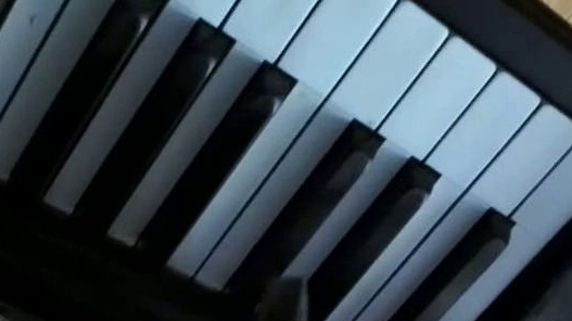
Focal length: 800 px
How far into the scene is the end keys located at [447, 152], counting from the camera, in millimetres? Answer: 313 millimetres
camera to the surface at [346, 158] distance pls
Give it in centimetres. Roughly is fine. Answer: 30 centimetres
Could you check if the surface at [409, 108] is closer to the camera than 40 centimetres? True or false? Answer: true
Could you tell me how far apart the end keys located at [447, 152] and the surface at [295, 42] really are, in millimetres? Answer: 74 millimetres
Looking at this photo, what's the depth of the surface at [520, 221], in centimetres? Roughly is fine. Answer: 33 centimetres
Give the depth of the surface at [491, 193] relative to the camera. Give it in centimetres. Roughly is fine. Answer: 32 centimetres
